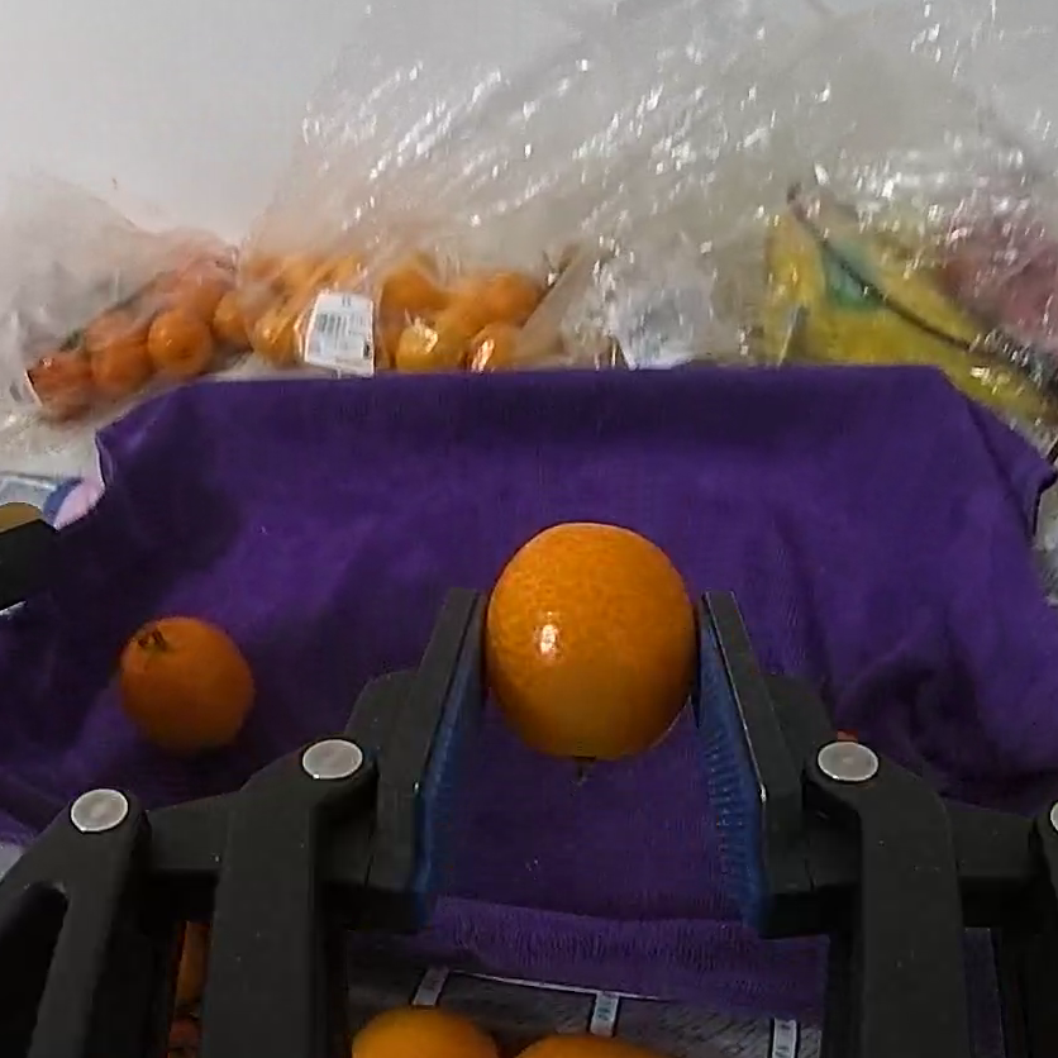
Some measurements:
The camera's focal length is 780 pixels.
Camera-relative depth: does the purple towel at pixel (859, 505) move closer or farther to get to the tangerine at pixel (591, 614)?
Closer
Which way must the purple towel at pixel (859, 505) move to be centred horizontally in the photo, right or left?
Left
Is the tangerine narrow enough for a 0.6 inches grip? Yes or no?
No
